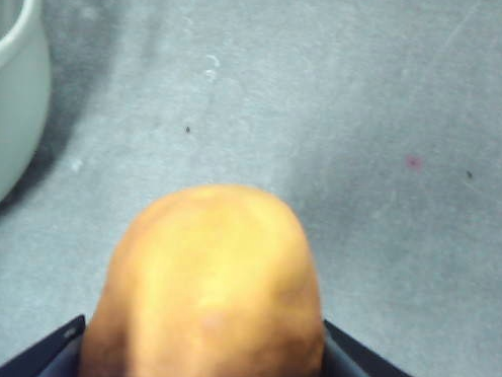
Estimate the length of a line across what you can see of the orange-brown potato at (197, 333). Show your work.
Real size ~ 5.9 cm
Edges: (84, 333), (324, 333)
Size in pixels = 324 - 84 = 240 px
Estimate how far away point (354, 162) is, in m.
0.32
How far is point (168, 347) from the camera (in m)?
0.09
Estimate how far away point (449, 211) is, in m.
0.31
